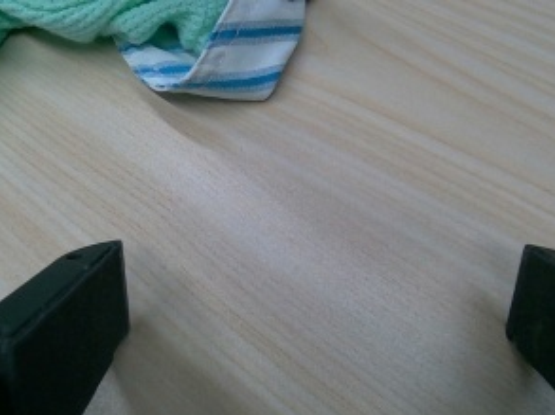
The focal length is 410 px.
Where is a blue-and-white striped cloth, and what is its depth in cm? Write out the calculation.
Position in the image: (235, 71)
Edge pixels: (120, 50), (292, 50)
Apparent size = 292 - 120 = 172 px
Actual size ≈ 5.6 cm
Depth = focal length × actual size / apparent size = 410 × 5.6 / 172 = 13.3 cm
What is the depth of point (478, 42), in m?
0.145
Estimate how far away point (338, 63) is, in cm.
14.0
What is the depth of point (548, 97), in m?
0.133
